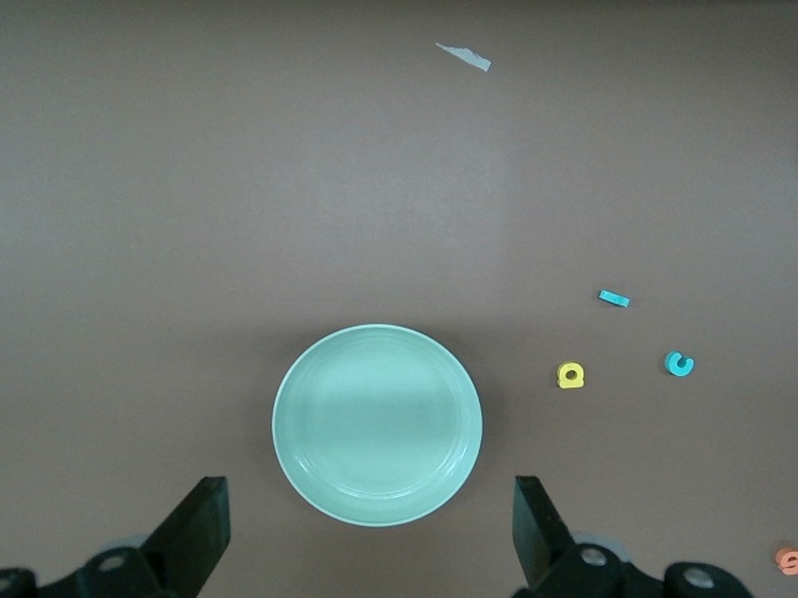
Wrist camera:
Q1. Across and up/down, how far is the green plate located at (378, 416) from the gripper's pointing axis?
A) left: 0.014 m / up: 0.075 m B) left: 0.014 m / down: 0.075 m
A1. B

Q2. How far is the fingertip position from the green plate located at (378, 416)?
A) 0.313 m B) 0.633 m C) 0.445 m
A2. A

